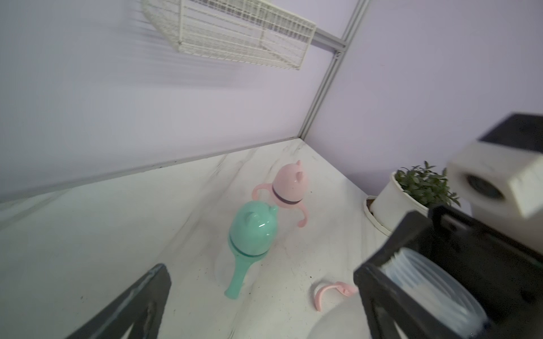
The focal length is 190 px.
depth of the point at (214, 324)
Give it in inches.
12.1 in, roughly.
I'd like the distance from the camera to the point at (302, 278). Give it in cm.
Estimated at 41.2 cm.
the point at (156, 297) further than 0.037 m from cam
yes
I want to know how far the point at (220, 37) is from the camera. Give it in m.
0.419 m, roughly.
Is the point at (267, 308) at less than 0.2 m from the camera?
no
